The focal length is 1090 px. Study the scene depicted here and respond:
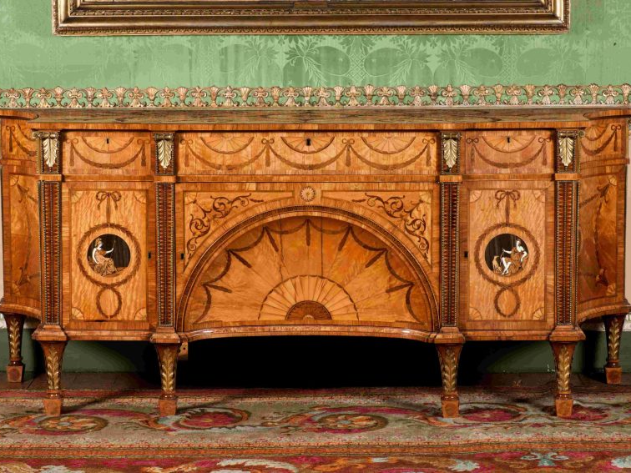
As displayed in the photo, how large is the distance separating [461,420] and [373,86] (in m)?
1.54

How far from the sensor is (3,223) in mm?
4594

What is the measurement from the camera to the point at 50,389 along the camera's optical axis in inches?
166

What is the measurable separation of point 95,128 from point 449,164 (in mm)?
1309

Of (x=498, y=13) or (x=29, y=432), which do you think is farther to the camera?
(x=498, y=13)

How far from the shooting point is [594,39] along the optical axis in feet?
15.7

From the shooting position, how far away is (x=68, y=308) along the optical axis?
414 cm

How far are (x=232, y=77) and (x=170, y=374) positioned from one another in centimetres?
140

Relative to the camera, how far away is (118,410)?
14.1 ft

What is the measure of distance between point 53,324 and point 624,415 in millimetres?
2209

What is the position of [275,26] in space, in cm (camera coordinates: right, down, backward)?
(-17, -92, -477)

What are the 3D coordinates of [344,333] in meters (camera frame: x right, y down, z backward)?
(0.11, 0.37, -4.20)

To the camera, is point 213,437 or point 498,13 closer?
point 213,437

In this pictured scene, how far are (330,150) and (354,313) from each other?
2.14ft

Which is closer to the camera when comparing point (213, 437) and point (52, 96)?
point (213, 437)

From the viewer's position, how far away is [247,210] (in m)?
4.08

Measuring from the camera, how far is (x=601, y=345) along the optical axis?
16.0 ft

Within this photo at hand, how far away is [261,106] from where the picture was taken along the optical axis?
4789mm

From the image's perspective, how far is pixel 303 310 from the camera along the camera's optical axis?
423 cm

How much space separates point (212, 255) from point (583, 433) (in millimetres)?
1507

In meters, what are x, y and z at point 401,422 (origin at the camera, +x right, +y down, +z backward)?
(0.32, 0.69, -4.07)
